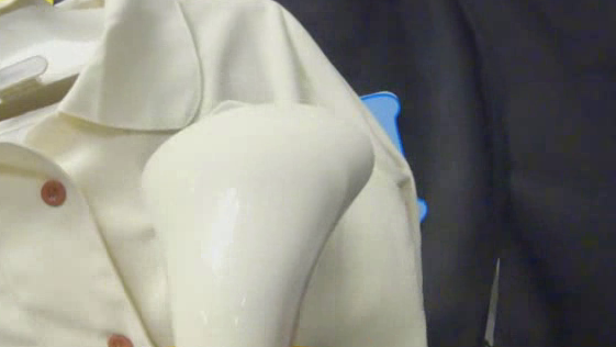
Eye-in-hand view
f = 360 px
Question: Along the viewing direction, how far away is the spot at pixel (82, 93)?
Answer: 151 millimeters

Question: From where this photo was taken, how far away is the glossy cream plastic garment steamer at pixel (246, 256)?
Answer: 102 millimeters

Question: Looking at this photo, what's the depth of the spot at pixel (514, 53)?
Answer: 734 millimeters

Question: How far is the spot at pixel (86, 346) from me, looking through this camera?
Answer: 138 millimeters

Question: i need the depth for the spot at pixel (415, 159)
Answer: 716 millimeters

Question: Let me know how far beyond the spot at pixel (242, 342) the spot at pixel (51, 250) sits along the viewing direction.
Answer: 44 millimeters

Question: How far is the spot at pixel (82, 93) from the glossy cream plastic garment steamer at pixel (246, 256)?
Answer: 129 millimeters

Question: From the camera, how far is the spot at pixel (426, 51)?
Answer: 757 millimeters

